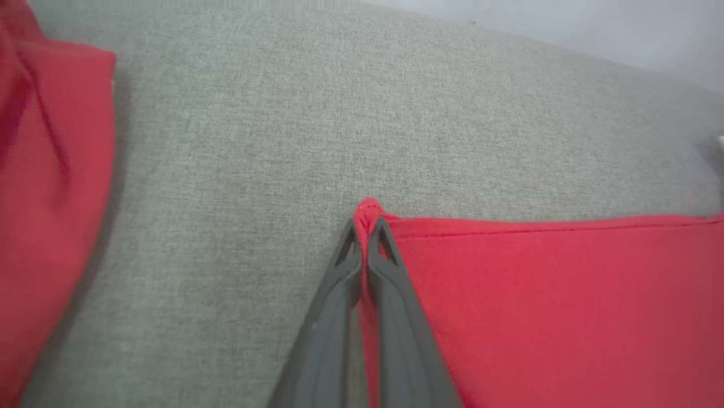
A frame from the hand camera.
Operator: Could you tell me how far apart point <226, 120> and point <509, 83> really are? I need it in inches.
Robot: approx. 5.9 in
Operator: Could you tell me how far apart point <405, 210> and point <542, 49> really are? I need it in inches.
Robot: approx. 6.8 in
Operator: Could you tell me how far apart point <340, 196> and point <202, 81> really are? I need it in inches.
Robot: approx. 3.2 in
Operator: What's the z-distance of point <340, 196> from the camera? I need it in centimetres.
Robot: approx. 10.6 cm
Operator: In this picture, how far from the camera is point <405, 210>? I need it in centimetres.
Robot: approx. 10.8 cm
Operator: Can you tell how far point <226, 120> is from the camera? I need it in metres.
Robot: approx. 0.112 m
